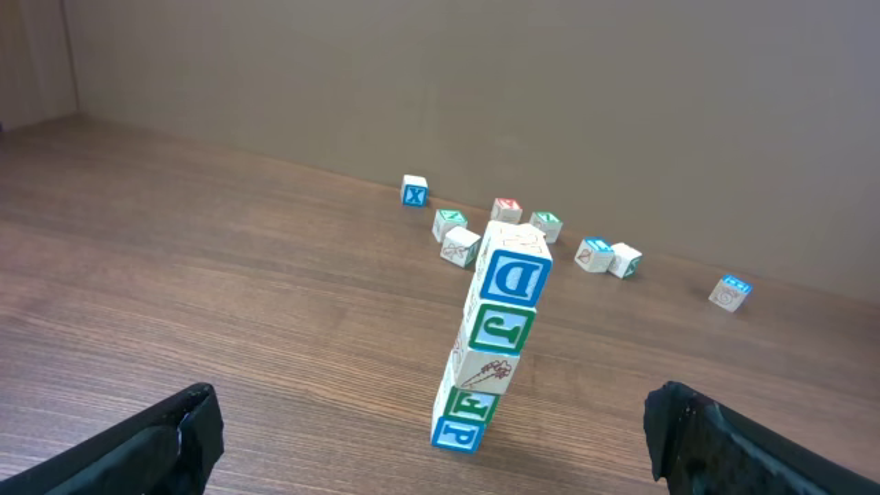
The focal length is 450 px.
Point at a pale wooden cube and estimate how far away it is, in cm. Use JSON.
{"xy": [459, 241], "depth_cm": 47.1}
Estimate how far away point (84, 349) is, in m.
0.284
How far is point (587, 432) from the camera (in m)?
0.321
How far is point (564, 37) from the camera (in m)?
0.515
